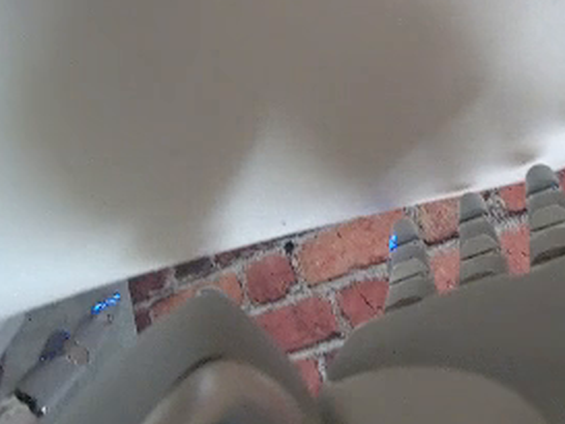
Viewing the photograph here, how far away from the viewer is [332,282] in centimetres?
61.8

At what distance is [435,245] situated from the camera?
19.93 inches

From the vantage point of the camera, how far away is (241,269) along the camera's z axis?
0.72m

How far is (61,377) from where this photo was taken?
1.111 ft

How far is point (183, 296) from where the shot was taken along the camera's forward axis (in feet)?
2.65

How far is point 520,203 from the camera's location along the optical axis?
435 millimetres

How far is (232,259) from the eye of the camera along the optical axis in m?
0.73

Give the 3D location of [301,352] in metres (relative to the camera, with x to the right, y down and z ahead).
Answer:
(0.033, 0.177, 0.669)

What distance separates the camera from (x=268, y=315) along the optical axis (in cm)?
70.0

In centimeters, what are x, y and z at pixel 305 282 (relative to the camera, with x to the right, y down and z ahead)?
(3.7, 8.6, 64.8)

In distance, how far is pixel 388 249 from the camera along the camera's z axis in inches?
21.88
